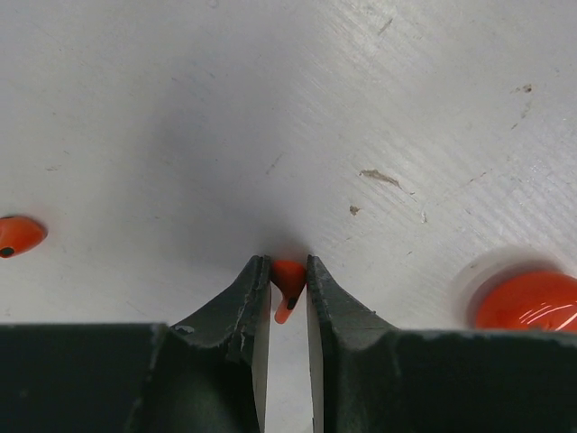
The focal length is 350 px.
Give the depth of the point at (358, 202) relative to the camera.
13.8 cm

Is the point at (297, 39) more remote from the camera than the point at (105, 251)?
No

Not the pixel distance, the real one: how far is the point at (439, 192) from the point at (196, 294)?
11.1 cm

